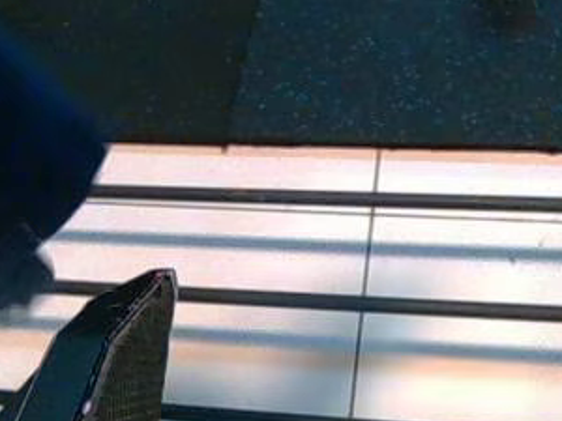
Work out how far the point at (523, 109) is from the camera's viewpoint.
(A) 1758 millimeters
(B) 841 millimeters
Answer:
B
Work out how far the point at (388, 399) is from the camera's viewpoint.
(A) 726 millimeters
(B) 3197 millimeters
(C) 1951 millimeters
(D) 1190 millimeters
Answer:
A
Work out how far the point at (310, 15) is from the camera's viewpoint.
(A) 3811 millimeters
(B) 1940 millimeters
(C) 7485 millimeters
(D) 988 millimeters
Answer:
D
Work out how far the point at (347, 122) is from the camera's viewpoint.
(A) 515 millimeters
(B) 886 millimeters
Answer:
B
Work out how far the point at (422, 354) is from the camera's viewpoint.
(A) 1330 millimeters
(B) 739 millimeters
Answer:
B
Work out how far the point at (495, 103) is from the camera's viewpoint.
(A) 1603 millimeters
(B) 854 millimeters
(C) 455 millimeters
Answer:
B
